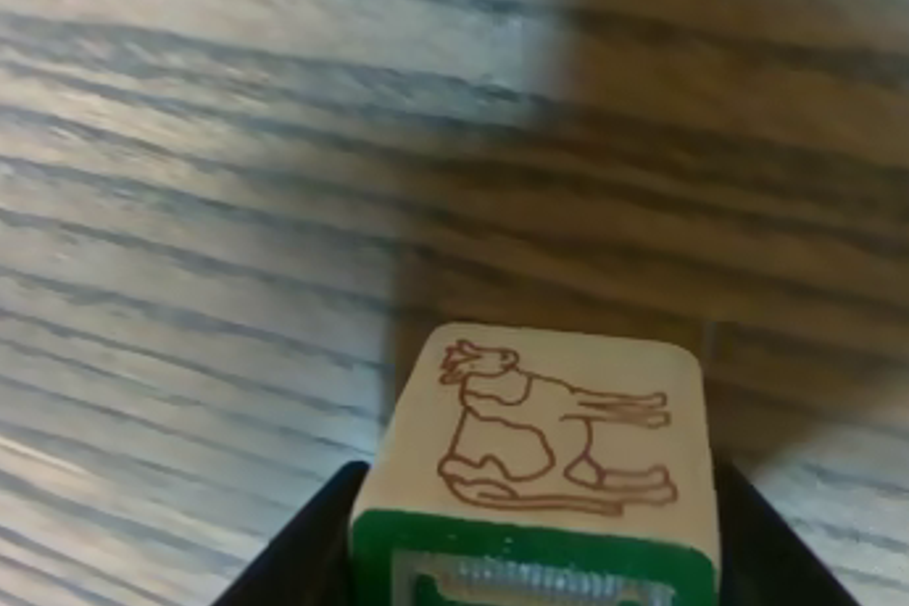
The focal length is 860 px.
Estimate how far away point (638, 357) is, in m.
0.09
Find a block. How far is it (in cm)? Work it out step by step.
Position in the image: (536, 538)
Endpoints: (357, 501), (715, 501)
Span in pixels = 715 - 357 = 358 px
Real span ≈ 3.1 cm
Distance = focal length × real span / span in pixels = 860 × 3.1 / 358 = 7.4 cm
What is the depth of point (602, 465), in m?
0.08
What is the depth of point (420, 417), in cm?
8.2
